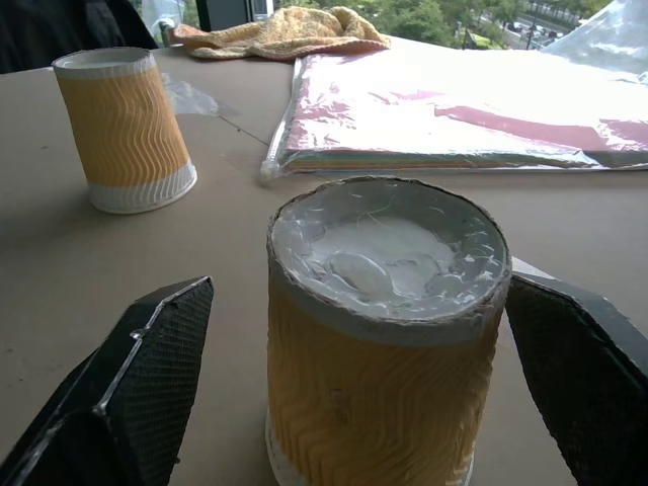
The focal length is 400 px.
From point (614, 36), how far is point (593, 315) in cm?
50.0

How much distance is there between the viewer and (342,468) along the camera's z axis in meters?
0.088

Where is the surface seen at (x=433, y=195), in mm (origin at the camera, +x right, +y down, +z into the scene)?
(29, -12, 100)

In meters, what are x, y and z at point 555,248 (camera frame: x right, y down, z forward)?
(0.126, 0.003, 0.212)

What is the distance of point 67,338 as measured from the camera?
0.173 meters

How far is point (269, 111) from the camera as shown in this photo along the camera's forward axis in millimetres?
382

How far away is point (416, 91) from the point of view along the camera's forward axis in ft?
1.274

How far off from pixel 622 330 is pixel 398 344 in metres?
0.036

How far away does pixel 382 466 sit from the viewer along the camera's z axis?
0.279ft

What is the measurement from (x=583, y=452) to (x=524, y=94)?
15.19 inches

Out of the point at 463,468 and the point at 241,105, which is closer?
the point at 463,468

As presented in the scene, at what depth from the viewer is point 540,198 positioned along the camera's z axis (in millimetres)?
253

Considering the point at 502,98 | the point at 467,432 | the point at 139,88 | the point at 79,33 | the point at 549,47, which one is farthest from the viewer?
the point at 79,33

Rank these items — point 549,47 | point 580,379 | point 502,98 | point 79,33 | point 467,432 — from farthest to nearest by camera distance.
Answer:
point 79,33
point 549,47
point 502,98
point 467,432
point 580,379

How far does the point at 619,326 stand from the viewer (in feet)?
0.214

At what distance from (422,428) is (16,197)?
0.982 ft

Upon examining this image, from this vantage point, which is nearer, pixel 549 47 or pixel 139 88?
pixel 139 88

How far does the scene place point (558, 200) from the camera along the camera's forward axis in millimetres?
251

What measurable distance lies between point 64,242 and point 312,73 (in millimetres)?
310

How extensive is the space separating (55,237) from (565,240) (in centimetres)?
29.0

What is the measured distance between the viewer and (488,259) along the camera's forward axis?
3.18 inches

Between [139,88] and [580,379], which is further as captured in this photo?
[139,88]

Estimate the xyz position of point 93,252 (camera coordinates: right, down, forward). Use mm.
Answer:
(-125, 6, 220)
